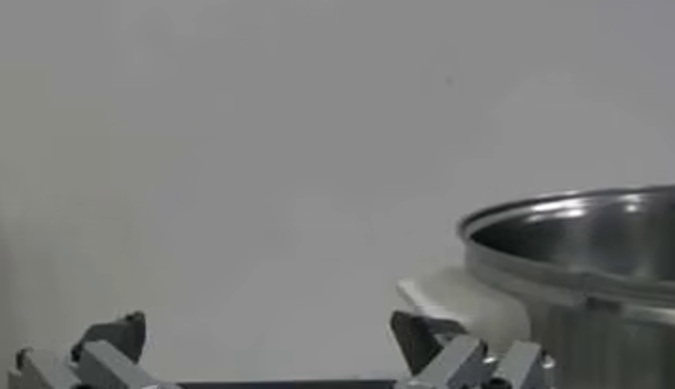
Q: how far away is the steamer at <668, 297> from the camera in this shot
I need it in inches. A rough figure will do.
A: The depth is 10 in.
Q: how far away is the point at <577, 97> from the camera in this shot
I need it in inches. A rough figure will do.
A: The depth is 27 in.
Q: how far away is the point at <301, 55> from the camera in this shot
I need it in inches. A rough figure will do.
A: The depth is 26 in.
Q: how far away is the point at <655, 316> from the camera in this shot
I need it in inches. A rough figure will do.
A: The depth is 10 in.
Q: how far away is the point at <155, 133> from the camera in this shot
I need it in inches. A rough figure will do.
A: The depth is 26 in.
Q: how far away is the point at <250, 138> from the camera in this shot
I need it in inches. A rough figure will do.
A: The depth is 26 in.
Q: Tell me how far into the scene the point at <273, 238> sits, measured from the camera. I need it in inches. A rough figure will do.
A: That's 27 in.
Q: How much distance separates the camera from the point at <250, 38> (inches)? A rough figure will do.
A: 26 in or so.
